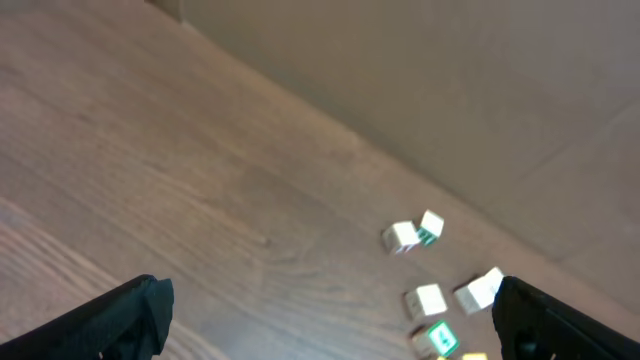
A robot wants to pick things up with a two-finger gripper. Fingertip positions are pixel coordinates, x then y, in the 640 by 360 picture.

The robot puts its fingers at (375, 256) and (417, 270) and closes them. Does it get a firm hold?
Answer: No

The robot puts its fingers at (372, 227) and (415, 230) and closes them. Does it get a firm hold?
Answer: No

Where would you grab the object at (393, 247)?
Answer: [[390, 223], [403, 262]]

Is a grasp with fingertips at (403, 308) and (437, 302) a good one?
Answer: Yes

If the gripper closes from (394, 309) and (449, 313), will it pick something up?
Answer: Yes

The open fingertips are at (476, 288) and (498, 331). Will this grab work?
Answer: No

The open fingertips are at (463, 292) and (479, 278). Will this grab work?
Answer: No

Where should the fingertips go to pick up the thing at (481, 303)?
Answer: [[447, 275], [493, 302]]

